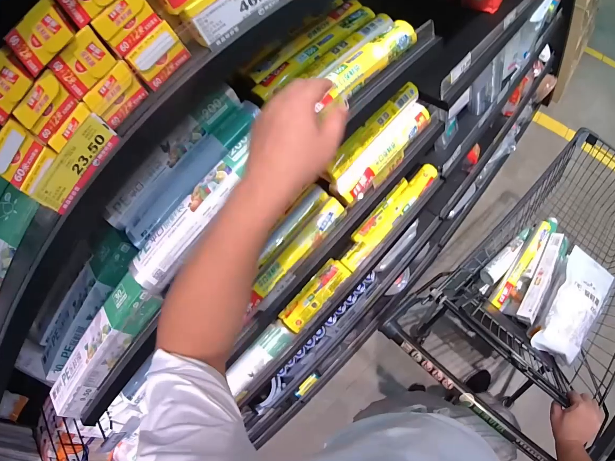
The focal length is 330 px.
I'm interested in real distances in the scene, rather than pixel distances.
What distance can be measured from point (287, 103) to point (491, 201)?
1447mm

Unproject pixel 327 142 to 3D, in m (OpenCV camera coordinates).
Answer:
(0.019, -0.083, 0.305)

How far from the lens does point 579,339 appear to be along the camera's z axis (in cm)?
59.6

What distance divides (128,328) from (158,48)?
34.3cm

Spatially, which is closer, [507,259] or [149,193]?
[149,193]

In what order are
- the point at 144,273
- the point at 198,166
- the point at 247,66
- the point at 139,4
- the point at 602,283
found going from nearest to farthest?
the point at 139,4, the point at 144,273, the point at 198,166, the point at 247,66, the point at 602,283

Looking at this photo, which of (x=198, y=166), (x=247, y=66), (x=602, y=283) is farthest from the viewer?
(x=602, y=283)

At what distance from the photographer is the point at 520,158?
1.437 metres

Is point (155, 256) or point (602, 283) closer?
point (155, 256)

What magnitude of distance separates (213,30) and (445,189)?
100.3 cm

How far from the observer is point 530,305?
0.717 metres

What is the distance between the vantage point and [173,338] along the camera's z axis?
30.6 cm

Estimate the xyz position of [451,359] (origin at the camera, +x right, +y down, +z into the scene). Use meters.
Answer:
(0.589, 0.553, 1.207)

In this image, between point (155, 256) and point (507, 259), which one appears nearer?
point (155, 256)

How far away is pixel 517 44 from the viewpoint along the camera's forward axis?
79.7 cm

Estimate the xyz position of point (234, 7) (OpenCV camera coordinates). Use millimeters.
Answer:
(-72, -197, 239)

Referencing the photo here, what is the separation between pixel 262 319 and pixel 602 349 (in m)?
0.792

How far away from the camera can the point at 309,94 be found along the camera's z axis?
0.294m

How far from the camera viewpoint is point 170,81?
25.4 centimetres

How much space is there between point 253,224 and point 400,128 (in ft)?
1.360

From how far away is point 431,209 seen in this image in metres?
1.075

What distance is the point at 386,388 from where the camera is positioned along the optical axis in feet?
4.179

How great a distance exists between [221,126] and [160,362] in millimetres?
306
